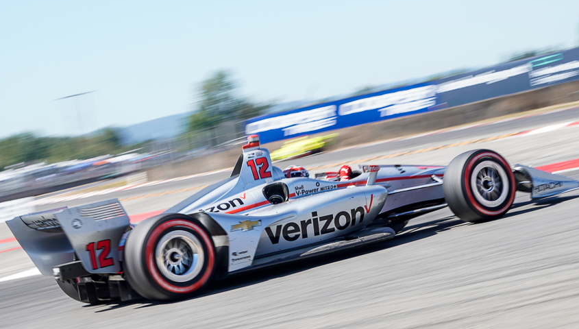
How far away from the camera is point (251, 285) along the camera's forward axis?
19.8 feet

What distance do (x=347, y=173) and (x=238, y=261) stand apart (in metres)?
1.77

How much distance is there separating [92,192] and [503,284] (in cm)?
2614

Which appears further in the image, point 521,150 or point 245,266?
point 521,150

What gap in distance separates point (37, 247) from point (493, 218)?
4342 millimetres

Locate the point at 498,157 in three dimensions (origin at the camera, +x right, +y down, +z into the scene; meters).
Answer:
(2.10, -0.07, 6.94)

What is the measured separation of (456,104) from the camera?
2571 cm

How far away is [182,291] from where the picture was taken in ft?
18.6

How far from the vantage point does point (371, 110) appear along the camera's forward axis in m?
26.6

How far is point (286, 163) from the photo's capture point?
2187cm

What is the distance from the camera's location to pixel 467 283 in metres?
4.69

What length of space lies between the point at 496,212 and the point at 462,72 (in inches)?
776

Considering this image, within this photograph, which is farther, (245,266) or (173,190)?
(173,190)

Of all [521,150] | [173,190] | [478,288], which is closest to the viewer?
[478,288]

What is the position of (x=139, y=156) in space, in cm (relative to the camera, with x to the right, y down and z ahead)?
(-757, -39, 3521)

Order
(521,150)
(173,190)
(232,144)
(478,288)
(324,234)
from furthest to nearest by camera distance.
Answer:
(232,144) > (173,190) > (521,150) > (324,234) > (478,288)

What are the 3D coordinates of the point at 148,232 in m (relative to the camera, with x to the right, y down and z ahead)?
(-1.10, 0.53, 5.44)

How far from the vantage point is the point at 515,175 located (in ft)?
24.0

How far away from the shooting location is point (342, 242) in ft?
20.9

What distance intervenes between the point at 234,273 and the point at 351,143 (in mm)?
18806

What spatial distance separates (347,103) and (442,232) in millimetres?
20039

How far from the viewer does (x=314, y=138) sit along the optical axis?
77.0 feet

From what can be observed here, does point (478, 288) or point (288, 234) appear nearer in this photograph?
point (478, 288)
